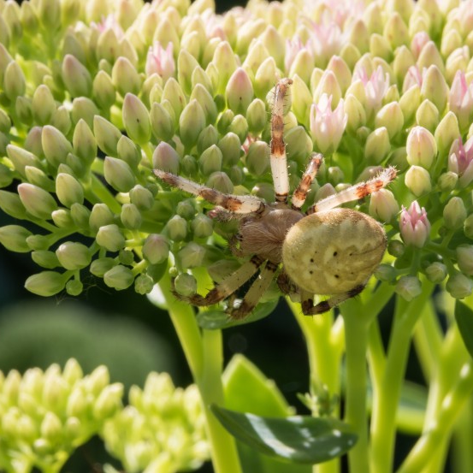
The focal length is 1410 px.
What distance is the green flower bud at (192, 123) from the camera at? A rough figure will do. Reply in plain English.
Answer: Approximately 0.14 meters.
With the gripper opened to 0.048 meters, will the spider at (295, 233) fit between the fingers?
Answer: yes
Between the spider at (295, 233) and the green leaf at (289, 435), what's the distance? A rough figure will do. Reply in plain English.
Answer: That's roughly 0.02 meters.
